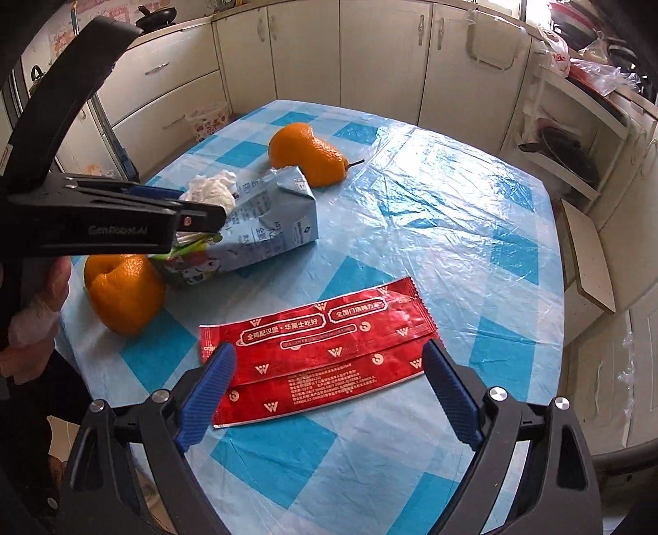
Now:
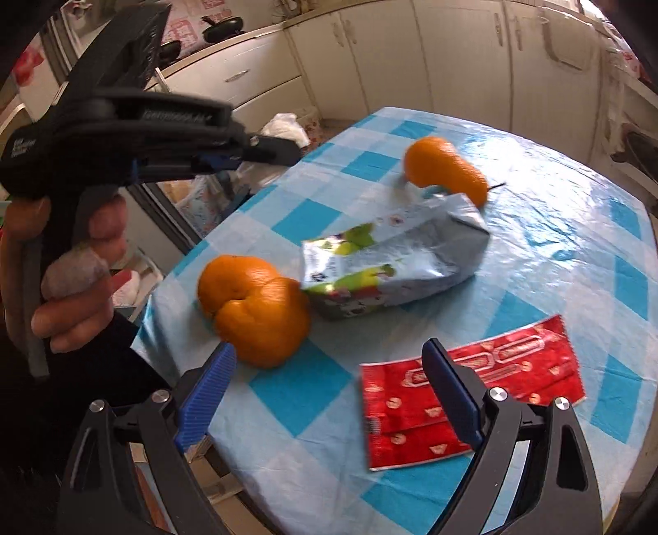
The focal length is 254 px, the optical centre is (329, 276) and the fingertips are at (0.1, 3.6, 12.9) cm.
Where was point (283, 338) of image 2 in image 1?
[139, 305]
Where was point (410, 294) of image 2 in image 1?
[239, 259]
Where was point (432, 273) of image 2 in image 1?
[254, 237]
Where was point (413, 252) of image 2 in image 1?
[242, 221]
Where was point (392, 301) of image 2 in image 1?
[225, 266]
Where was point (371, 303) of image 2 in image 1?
[207, 269]
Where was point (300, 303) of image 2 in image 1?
[155, 276]
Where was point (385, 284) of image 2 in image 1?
[212, 249]
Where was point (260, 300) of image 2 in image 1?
[122, 272]
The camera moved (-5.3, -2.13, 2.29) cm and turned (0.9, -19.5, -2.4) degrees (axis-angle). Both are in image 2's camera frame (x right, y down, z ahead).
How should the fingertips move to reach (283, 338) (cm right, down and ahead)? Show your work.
Same point in image 1: (139, 305)
Lens distortion: significant, but it mostly cancels in the depth
With the camera's turn undone = (139, 305) rotated by (-0.9, 19.5, 2.4) degrees = (249, 299)
Disparity in y = 299 - 338 = -39 px
Pixels from centre = 299 - 276 = 23 px
Depth = (focal length * move down - pixels from centre * move ahead) / disparity = (254 * (-2.13) - 23 * 2.29) / (-39) = (-541.02 - 52.67) / (-39) = -593.69 / (-39) = 15.2 cm
Right of the camera ≈ -2.9 cm
Down from the camera ≈ 3.9 cm
From the fingertips = (right, down, depth) - fingertips = (-2.9, 3.9, 15.2) - (0.1, 3.6, 12.9) = (-3.0, 0.3, 2.3) cm
If I closed now, would that point be between the fingertips? no
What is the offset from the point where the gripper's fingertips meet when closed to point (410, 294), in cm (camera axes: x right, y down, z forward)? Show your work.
Same point in image 1: (239, 259)
Lens distortion: too large to triangulate
Depth ≈ 15.3 cm
Right of the camera ≈ 5.1 cm
Down from the camera ≈ 1.2 cm
From the fingertips = (right, down, depth) - fingertips = (5.1, 1.2, 15.3) - (0.1, 3.6, 12.9) = (5.0, -2.4, 2.4) cm
If I closed now, would that point be between the fingertips? no
